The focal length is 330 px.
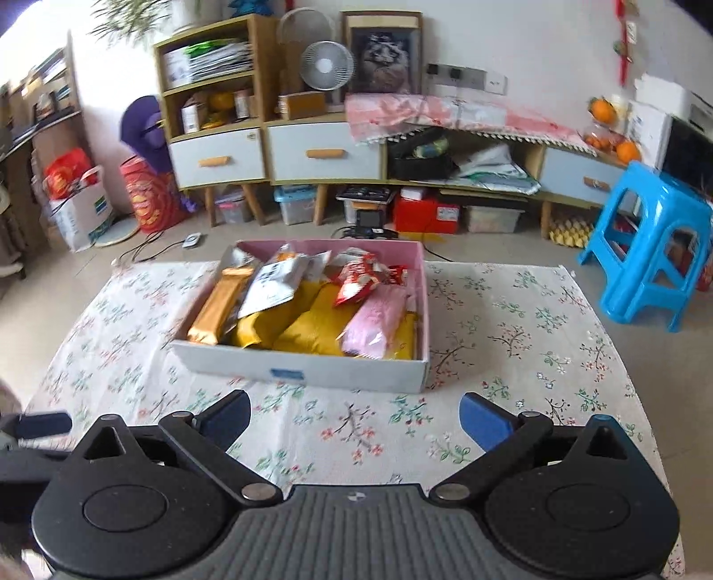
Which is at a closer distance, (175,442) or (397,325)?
(175,442)

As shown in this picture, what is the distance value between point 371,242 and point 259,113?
2.705 feet

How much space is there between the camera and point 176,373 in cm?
32.7

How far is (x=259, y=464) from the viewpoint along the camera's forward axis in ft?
0.833

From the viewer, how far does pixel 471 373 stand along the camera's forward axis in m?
0.320

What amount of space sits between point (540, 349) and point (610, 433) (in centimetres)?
30.7

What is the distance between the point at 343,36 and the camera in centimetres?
87.6

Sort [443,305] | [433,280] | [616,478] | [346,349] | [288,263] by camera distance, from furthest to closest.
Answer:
[433,280], [443,305], [288,263], [346,349], [616,478]

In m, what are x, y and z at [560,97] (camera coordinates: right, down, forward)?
(0.817, -0.879, 0.935)

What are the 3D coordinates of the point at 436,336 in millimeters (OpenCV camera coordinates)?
(87, 23, 359)

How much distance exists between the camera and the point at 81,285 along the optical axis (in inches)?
40.85

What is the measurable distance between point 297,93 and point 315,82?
0.300 feet

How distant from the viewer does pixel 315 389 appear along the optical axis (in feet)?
1.014

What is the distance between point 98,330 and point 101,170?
1.365 m

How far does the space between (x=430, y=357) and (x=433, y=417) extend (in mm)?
72

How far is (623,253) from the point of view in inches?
37.92

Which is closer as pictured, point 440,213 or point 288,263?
point 288,263

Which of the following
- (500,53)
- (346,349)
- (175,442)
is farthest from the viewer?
(500,53)

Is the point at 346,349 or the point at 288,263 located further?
the point at 288,263

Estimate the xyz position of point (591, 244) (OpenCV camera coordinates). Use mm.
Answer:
(835, -255, 956)

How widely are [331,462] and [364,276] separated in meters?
0.178

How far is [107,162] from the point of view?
122.7 centimetres

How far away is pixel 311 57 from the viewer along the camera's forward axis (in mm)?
855
